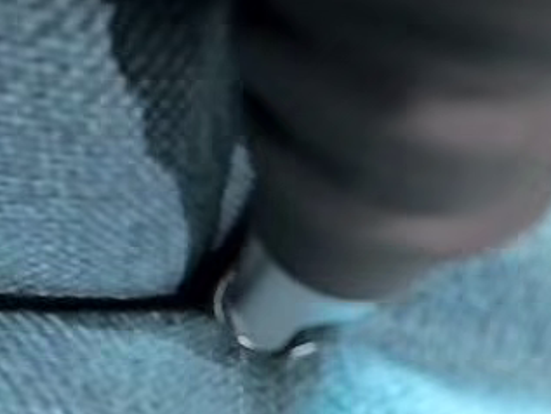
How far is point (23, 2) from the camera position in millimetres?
60

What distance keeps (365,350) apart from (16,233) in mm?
65

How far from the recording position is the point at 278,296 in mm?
83

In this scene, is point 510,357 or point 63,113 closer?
point 63,113

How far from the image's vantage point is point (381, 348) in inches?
4.05

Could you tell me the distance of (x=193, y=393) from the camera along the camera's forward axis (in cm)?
8.5

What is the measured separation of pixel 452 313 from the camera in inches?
4.17

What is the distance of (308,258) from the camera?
0.072m

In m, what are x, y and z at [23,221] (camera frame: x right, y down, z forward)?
(-0.035, 0.002, 0.070)

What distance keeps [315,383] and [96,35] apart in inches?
2.66

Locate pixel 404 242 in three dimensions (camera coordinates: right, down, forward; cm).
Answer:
(1.4, 0.4, 6.3)

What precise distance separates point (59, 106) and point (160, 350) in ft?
0.136

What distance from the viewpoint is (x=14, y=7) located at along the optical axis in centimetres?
6.0

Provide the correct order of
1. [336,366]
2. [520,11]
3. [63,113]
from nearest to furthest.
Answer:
[520,11]
[63,113]
[336,366]

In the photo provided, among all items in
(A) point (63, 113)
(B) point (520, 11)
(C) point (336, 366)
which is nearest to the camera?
(B) point (520, 11)

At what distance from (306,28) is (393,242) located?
2.5 centimetres

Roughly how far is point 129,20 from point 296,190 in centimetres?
2.9

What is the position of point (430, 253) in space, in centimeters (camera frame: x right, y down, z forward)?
(1.7, 0.6, 6.5)

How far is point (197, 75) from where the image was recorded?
0.071 m

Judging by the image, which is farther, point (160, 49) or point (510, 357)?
point (510, 357)

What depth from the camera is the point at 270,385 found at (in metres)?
0.094

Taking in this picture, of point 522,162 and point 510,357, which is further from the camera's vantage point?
point 510,357

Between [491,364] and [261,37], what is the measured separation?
3.22 inches
